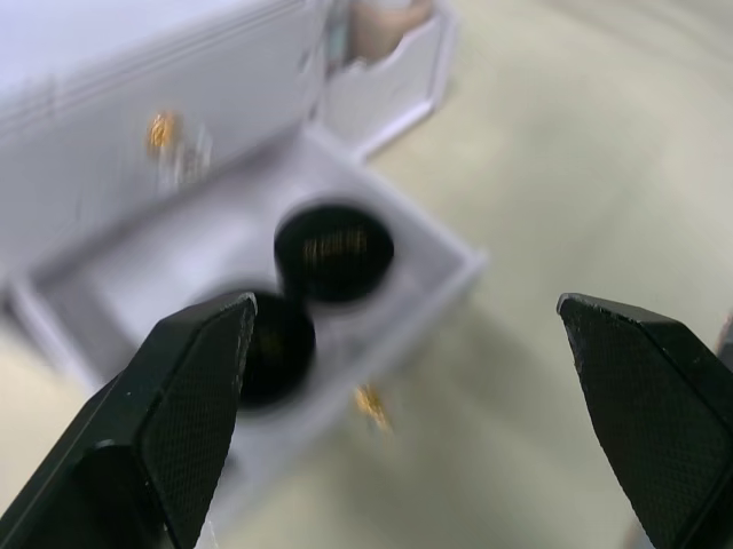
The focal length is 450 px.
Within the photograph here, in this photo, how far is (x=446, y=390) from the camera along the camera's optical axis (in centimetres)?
20.6

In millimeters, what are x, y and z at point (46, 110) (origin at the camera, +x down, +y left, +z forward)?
(-45, 90, 128)

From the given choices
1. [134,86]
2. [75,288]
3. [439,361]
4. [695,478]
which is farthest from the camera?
[439,361]

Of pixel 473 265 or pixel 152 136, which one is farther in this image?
pixel 473 265

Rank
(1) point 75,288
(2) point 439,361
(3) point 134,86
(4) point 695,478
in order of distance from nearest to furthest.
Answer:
(4) point 695,478, (3) point 134,86, (1) point 75,288, (2) point 439,361

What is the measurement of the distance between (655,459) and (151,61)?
0.539ft

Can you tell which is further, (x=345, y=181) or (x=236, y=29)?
(x=345, y=181)

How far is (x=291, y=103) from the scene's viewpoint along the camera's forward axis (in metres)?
0.20

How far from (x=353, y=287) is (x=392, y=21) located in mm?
163

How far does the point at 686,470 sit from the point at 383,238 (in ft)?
0.48

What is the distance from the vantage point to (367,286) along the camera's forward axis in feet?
0.63

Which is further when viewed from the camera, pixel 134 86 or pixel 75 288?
pixel 75 288

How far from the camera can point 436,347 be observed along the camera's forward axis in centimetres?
21.9

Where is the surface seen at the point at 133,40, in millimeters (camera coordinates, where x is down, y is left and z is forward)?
(-74, 74, 145)

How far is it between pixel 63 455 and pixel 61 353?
0.387 feet

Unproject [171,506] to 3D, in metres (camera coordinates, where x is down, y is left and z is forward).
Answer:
(0.033, 0.027, 0.062)

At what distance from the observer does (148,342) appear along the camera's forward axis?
0.229 ft

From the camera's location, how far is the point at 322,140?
0.718 ft

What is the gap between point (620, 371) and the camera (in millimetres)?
79

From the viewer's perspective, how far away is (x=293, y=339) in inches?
6.85

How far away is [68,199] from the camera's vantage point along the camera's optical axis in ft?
0.48

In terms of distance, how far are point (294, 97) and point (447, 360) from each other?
139 mm

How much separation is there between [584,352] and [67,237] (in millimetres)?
164
